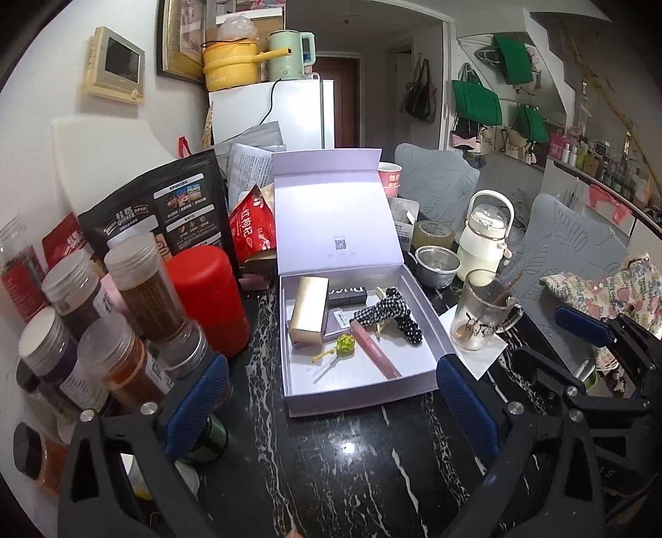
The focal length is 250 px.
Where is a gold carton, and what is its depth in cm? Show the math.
Pixel: (308, 311)
Endpoints: (294, 307), (324, 311)
Size in pixels = sqrt((324 - 294)**2 + (311 - 307)**2) = 30 px
Physical size ~ 4.3 cm
Distance from the camera = focal length * physical size / size in pixels = 250 * 4.3 / 30 = 35.8 cm
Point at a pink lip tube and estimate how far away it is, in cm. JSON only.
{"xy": [375, 350], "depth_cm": 34.7}
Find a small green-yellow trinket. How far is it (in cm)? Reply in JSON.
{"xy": [344, 346], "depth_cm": 35.1}
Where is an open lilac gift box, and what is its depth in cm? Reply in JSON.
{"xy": [356, 404], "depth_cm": 28.7}
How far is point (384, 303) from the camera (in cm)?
37.3
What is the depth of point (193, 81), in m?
0.68
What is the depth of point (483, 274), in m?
0.34
